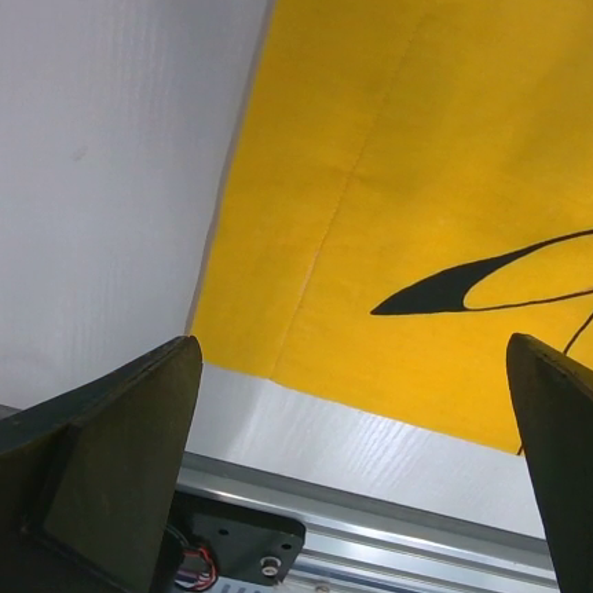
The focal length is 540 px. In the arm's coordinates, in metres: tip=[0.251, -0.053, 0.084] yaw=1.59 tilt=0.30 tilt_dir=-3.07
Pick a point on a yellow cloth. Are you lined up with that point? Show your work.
Yellow cloth: at (461, 106)
Going straight down, the gripper lands at: (356, 230)
Gap right in the image ~ 0.036 m
Gap up in the image ~ 0.048 m
Image right, in the arm's axes = (cos(yaw), sin(yaw)) = (cos(1.59), sin(1.59)) = (-0.019, 1.000)
Image up, in the arm's axes = (-sin(yaw), cos(yaw)) = (-1.000, -0.019)
Move = gap right * image right + gap up * image up = 0.036 * (-0.019, 1.000) + 0.048 * (-1.000, -0.019) = (-0.049, 0.035) m
Target = tip + move = (0.251, -0.053) + (-0.049, 0.035) = (0.202, -0.018) m
Length of the move = sqrt((-0.049)**2 + 0.035**2) = 0.060 m
Lined up (within 0.02 m)? 0.060 >= 0.02, so no
